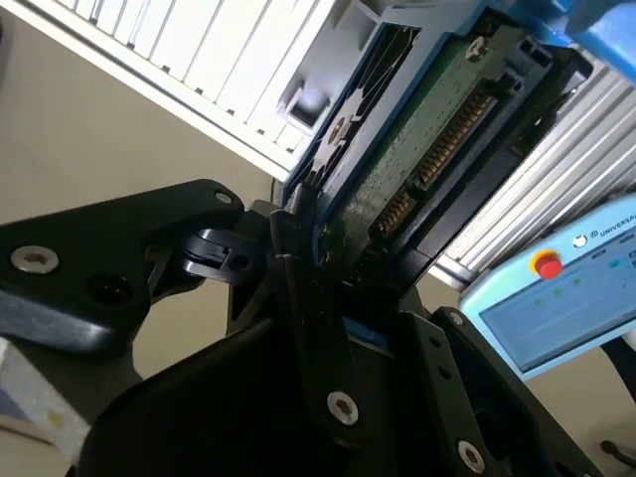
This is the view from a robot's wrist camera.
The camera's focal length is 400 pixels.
Q: distance camera point (443,130)
[A] 9.6 cm [B] 6.8 cm [C] 4.8 cm [D] 13.6 cm
A: [A] 9.6 cm
Q: Out of point (612,305) and point (31,336), which one is the farther away?
[A] point (612,305) [B] point (31,336)
A: [A] point (612,305)
Q: Given point (372,164) and point (149,166), return the one closer to the camera.
[A] point (149,166) [B] point (372,164)
A: [B] point (372,164)
Q: Would you say point (30,204) is behind point (108,435), depth-wise, from the camera's view?
[A] No [B] Yes
A: [B] Yes
Q: Work out how far point (372,164) is from point (30,204).
[A] 171.6 cm [B] 319.3 cm
A: [A] 171.6 cm
